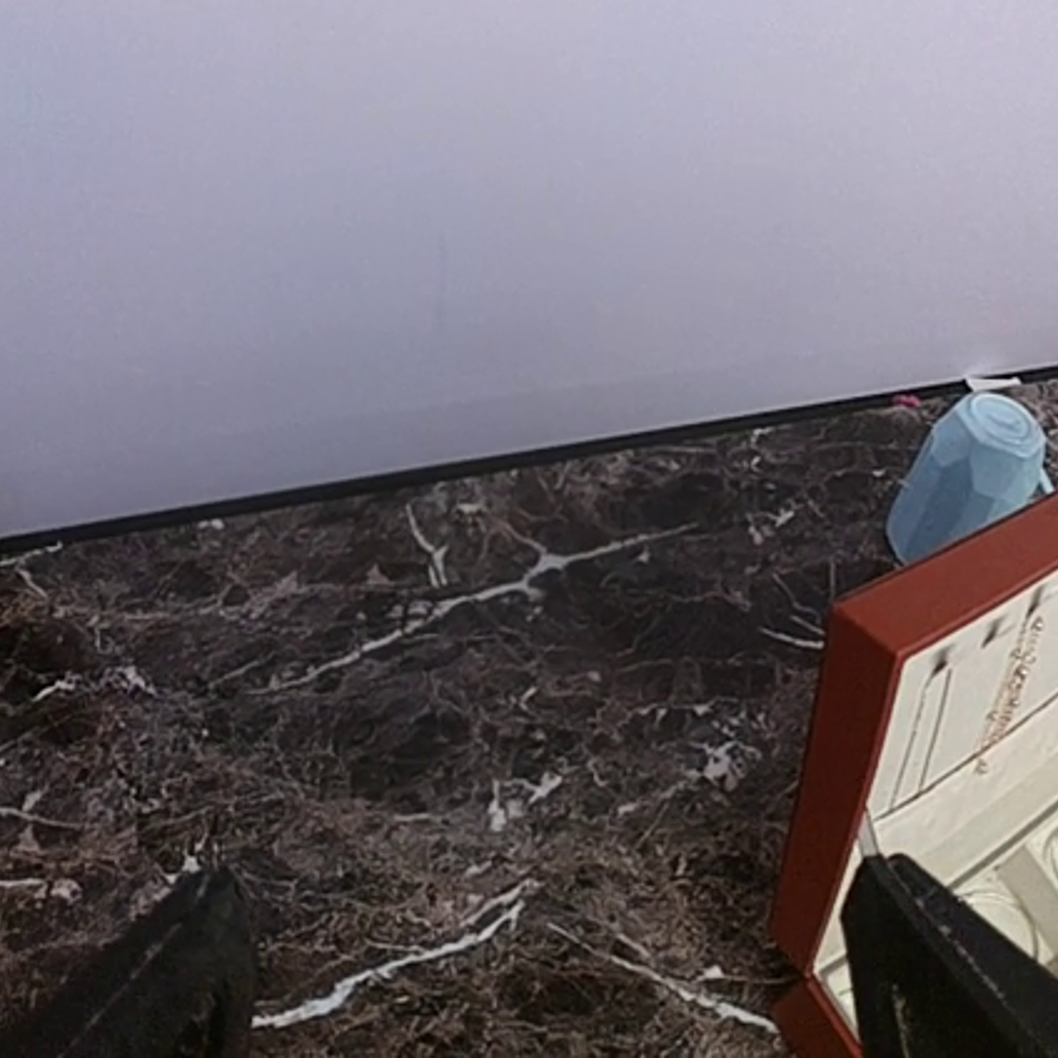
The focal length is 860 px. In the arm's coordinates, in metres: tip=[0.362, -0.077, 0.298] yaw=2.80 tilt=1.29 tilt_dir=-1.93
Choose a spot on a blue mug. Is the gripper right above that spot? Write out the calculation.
Blue mug: at (979, 472)
Where the gripper would land: below the picture
Error right in the picture ≈ 0.265 m
Error up in the picture ≈ 0.306 m
Picture right, in the arm's axes = (cos(yaw), sin(yaw)) = (cos(2.80), sin(2.80)) = (-0.942, 0.335)
Picture up, in the arm's axes = (-sin(yaw), cos(yaw)) = (-0.335, -0.942)
Move = error right × picture right + error up × picture up = 0.265 × (-0.942, 0.335) + 0.306 × (-0.335, -0.942) = (-0.352, -0.199) m
New position = tip + move = (0.362, -0.077) + (-0.352, -0.199) = (0.010, -0.276) m
Length of the move = √((-0.352)² + (-0.199)²) = 0.404 m
Lined up (within 0.02 m)? 0.404 ≥ 0.02, so no
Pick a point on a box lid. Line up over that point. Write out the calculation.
Box lid: at (979, 657)
Where the gripper would land: below the picture
Error right in the picture ≈ 0.154 m
Error up in the picture ≈ 0.121 m
Picture right, in the arm's axes = (cos(yaw), sin(yaw)) = (cos(2.80), sin(2.80)) = (-0.942, 0.335)
Picture up, in the arm's axes = (-sin(yaw), cos(yaw)) = (-0.335, -0.942)
Move = error right × picture right + error up × picture up = 0.154 × (-0.942, 0.335) + 0.121 × (-0.335, -0.942) = (-0.186, -0.062) m
New position = tip + move = (0.362, -0.077) + (-0.186, -0.062) = (0.176, -0.139) m
Length of the move = √((-0.186)² + (-0.062)²) = 0.196 m
Lined up already (within 0.02 m)? 0.196 ≥ 0.02, so no
